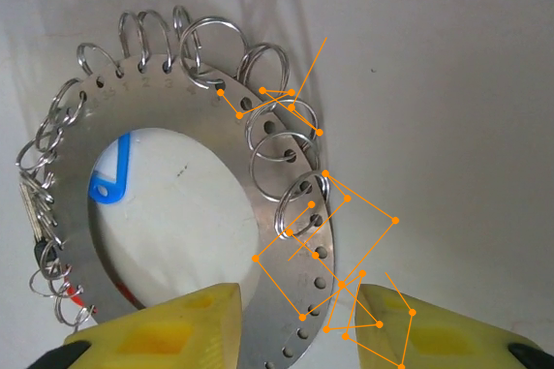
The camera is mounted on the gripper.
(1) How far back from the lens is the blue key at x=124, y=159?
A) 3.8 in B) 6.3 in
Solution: B) 6.3 in
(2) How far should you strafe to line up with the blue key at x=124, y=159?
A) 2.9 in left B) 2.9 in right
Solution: A) 2.9 in left
